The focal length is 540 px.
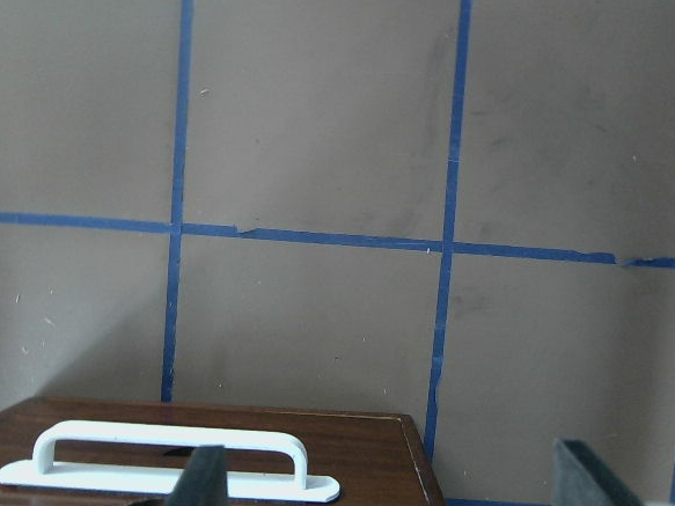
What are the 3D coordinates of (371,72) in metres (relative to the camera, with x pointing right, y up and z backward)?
(0.029, 0.157, -0.469)

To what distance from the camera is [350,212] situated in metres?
0.477

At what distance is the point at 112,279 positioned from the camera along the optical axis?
48.2 cm

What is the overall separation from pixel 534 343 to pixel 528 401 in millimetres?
54

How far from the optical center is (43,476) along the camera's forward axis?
1.062ft

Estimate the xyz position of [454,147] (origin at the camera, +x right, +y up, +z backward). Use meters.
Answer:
(0.103, 0.093, -0.473)

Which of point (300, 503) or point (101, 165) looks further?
point (101, 165)

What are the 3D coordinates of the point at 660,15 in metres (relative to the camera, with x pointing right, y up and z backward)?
(0.282, 0.207, -0.464)

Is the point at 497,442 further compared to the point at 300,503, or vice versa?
the point at 497,442

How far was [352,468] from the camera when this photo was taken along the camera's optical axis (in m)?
0.371

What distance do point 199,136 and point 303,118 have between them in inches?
3.64

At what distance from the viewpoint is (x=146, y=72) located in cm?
47.1

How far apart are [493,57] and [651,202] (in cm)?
19.0

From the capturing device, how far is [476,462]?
49.0 cm

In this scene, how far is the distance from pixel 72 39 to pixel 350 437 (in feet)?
1.351

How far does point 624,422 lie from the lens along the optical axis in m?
0.487

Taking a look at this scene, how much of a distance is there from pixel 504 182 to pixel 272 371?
26.7cm

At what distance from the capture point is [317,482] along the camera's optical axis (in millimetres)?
337

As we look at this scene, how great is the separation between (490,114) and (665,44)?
164 millimetres

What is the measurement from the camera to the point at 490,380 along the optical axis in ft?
1.592
